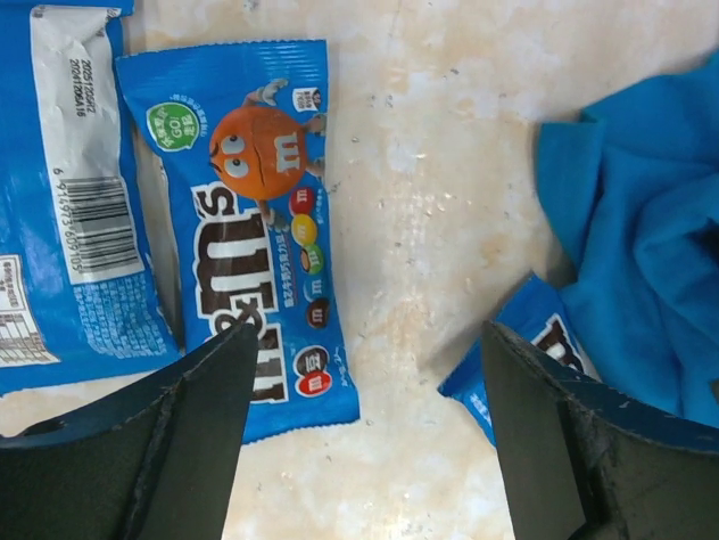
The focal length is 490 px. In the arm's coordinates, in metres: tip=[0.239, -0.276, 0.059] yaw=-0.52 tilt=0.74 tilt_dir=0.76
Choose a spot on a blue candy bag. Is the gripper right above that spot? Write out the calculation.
Blue candy bag: pixel (226, 101)
Going straight down, the gripper lands at: (340, 307)
Gap right in the image ~ -0.039 m
Gap up in the image ~ 0.072 m
Image right, in the arm's axes = (cos(yaw), sin(yaw)) = (cos(-0.52), sin(-0.52)) = (0.868, -0.497)
Image up, in the arm's axes = (-sin(yaw), cos(yaw)) = (0.497, 0.868)
Move = gap right * image right + gap up * image up = -0.039 * (0.868, -0.497) + 0.072 * (0.497, 0.868) = (0.002, 0.082) m
Goal = tip + move = (0.239, -0.276) + (0.002, 0.082) = (0.241, -0.194) m
Length of the move = sqrt(0.002**2 + 0.082**2) = 0.082 m
Lined up (within 0.02 m)? 0.082 >= 0.02, so no
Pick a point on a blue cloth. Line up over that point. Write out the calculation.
Blue cloth: pixel (689, 177)
Going straight down, the gripper lands at: (340, 307)
Gap right in the image ~ 0.144 m
Gap up in the image ~ 0.050 m
Image right, in the arm's axes = (cos(yaw), sin(yaw)) = (cos(-0.52), sin(-0.52)) = (0.868, -0.497)
Image up, in the arm's axes = (-sin(yaw), cos(yaw)) = (0.497, 0.868)
Move = gap right * image right + gap up * image up = 0.144 * (0.868, -0.497) + 0.050 * (0.497, 0.868) = (0.150, -0.028) m
Goal = tip + move = (0.239, -0.276) + (0.150, -0.028) = (0.389, -0.304) m
Length of the move = sqrt(0.150**2 + (-0.028)**2) = 0.153 m
Lined up to begin with (within 0.02 m)? 0.153 >= 0.02, so no
